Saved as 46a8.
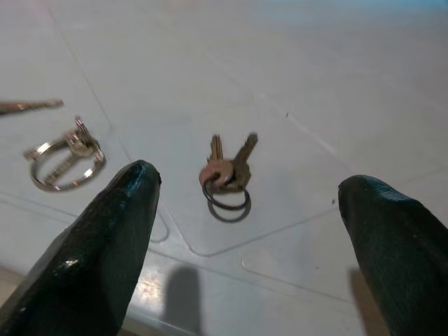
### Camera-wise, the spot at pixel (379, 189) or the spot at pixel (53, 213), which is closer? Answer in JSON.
{"answer": "spot at pixel (379, 189)"}

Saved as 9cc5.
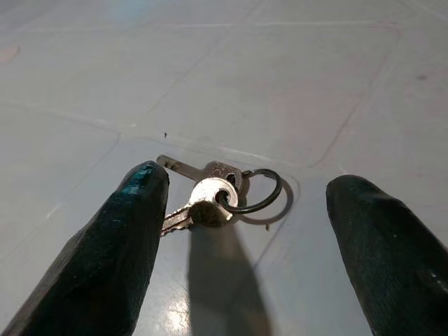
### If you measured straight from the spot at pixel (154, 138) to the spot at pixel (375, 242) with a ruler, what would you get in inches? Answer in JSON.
{"answer_in": 4.8}

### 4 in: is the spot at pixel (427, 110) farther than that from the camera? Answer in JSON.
{"answer": true}

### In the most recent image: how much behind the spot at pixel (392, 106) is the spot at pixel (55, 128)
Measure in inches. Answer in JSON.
{"answer_in": 2.4}

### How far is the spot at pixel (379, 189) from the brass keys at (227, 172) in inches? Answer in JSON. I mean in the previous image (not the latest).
{"answer_in": 3.7}

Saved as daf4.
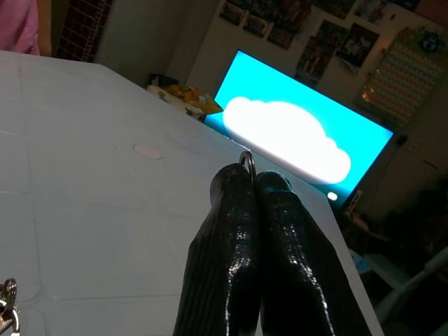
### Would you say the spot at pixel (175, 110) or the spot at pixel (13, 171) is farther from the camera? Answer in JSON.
{"answer": "spot at pixel (175, 110)"}

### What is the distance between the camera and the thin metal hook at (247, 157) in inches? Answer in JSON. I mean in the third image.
{"answer_in": 4.8}

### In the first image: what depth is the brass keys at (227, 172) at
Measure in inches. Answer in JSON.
{"answer_in": 6.5}

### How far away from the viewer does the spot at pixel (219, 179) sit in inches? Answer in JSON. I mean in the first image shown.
{"answer_in": 6.4}

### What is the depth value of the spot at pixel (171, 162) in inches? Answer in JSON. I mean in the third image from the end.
{"answer_in": 6.8}

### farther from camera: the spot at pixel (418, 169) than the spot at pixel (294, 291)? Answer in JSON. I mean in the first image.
{"answer": true}

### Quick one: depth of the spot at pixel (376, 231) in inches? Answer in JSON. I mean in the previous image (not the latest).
{"answer_in": 2.8}

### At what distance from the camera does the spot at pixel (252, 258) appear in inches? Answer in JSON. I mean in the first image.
{"answer_in": 5.2}

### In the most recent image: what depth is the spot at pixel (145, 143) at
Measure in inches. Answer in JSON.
{"answer_in": 19.1}

